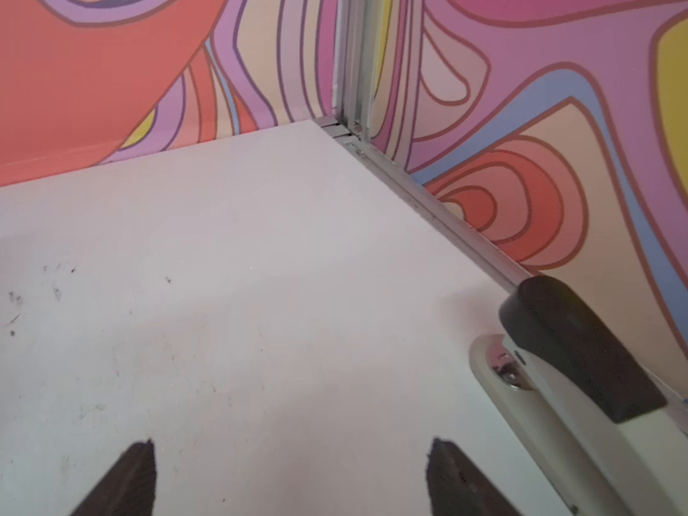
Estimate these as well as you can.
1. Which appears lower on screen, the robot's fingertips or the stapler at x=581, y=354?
the robot's fingertips
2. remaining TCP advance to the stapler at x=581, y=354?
2.6 inches
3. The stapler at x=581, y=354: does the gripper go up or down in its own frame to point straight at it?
down
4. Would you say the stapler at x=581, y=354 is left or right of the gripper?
right
